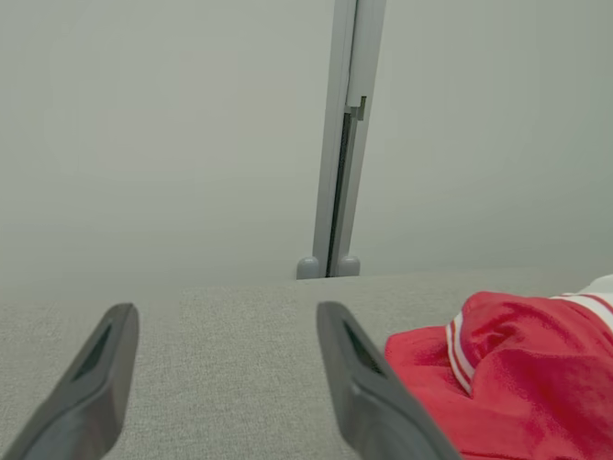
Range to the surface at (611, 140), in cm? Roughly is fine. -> 86 cm.
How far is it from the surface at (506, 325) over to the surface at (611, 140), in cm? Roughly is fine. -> 73 cm.
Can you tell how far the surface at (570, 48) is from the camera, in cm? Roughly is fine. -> 77 cm.
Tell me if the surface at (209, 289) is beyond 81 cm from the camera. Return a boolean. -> False
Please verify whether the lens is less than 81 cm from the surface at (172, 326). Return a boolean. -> True
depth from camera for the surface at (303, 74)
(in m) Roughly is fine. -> 0.69 m.
